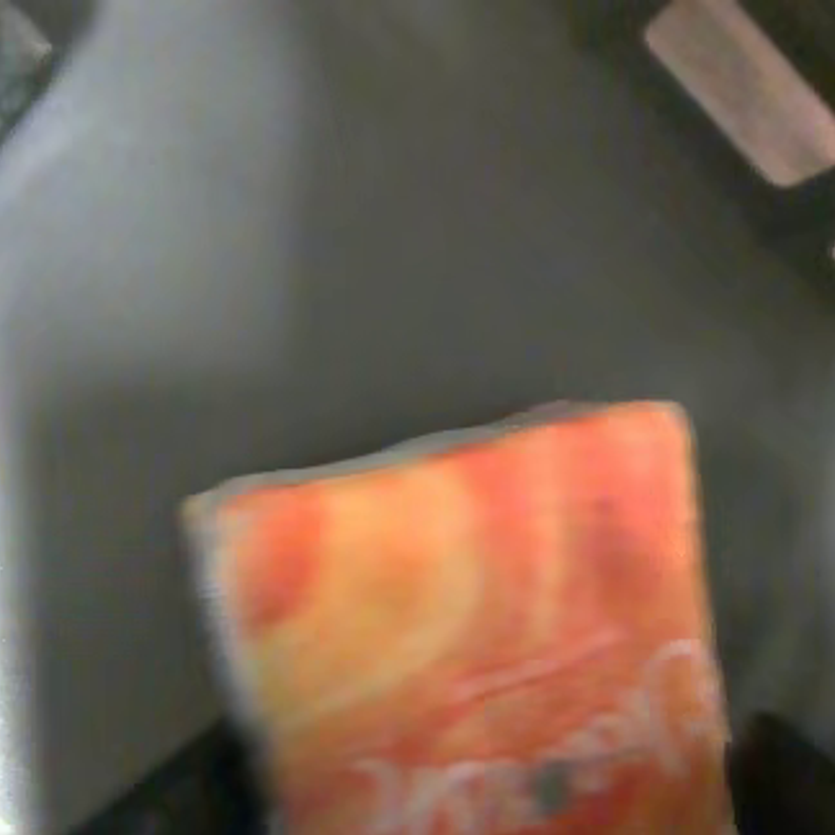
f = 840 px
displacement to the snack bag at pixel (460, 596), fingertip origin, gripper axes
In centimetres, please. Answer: left: 0.2 / up: 2.3 / back: 0.0
